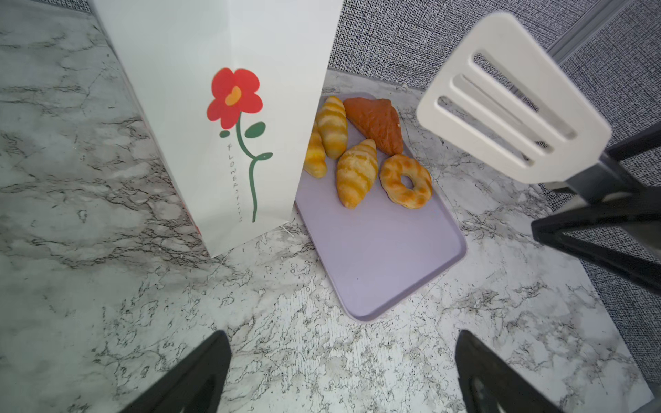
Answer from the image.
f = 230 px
How far back from the paper bag at (229, 107) is the lilac tray at (393, 257) along the optical axis?
A) 43.1 cm B) 23.1 cm
B) 23.1 cm
distance from camera to the fake bread at (356, 173)?
A) 36.9 cm B) 20.5 cm
A) 36.9 cm
If I'm looking through this camera, how far away is the marble table at (107, 304)?
A) 40.6 cm B) 24.0 cm C) 68.6 cm D) 116.0 cm
B) 24.0 cm
Less than 36 cm between the lens and the surface at (108, 338)?
A) No B) Yes
B) Yes
In this picture, how far from the camera is the surface at (261, 97)?
A) 6.8 cm B) 31.4 cm C) 67.2 cm D) 14.6 cm
D) 14.6 cm
Figure out the depth difference between the surface at (117, 290) and the closer surface at (171, 101)
A) 13.1 cm B) 18.5 cm
A) 13.1 cm
